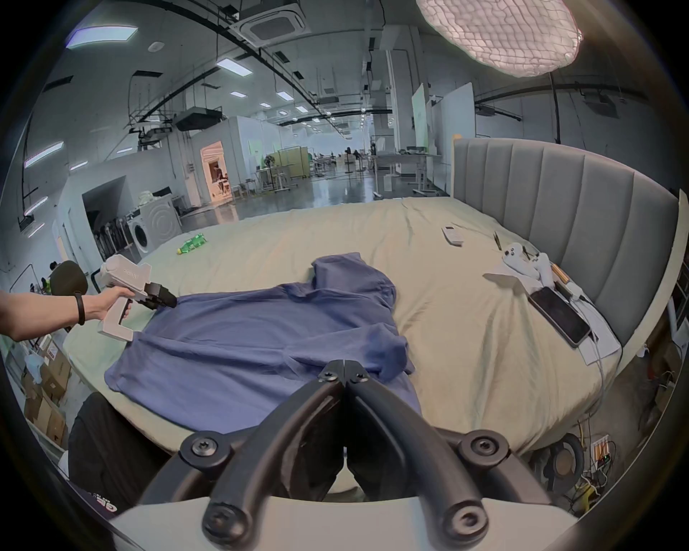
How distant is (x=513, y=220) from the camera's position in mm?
561

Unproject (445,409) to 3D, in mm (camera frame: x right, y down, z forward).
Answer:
(126, 168, 200)

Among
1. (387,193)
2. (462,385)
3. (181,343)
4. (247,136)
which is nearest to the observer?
(462,385)

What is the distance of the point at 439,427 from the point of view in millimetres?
182

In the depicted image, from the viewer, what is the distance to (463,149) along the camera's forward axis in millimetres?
789

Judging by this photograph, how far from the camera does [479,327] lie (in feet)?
0.970

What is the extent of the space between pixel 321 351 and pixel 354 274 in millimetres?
202

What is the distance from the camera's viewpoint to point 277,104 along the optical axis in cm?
545.0

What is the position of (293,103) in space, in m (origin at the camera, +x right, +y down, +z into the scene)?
(-1.871, -6.261, 5.529)

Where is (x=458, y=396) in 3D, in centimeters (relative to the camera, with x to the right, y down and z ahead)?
(14.9, 15.8, 21.0)

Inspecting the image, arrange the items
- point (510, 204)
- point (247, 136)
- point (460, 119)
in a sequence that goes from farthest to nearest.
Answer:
point (247, 136) → point (460, 119) → point (510, 204)

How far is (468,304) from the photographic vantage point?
0.347m

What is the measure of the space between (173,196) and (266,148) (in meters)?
3.943

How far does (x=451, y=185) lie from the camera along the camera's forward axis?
39.85 inches

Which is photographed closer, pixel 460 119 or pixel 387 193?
pixel 460 119

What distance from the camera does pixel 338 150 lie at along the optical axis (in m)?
6.485

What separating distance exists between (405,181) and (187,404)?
211.85 inches

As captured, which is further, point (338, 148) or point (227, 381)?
point (338, 148)

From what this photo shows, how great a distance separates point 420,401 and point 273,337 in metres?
0.258

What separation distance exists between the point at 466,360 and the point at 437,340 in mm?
58

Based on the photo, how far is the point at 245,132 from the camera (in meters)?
5.377

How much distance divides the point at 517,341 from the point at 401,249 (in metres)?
0.379
